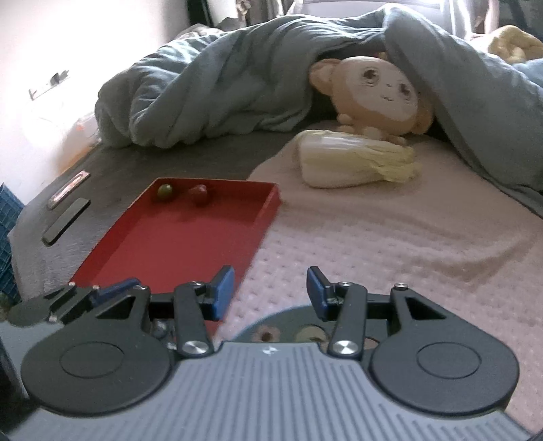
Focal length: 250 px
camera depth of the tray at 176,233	35.8 centimetres
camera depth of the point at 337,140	34.2 centimetres
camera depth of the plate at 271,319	22.1 centimetres
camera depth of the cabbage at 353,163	33.9 centimetres
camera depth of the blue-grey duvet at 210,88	48.7 centimetres
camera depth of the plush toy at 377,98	36.3 centimetres
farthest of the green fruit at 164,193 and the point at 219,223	The green fruit at 164,193
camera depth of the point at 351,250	28.8 centimetres
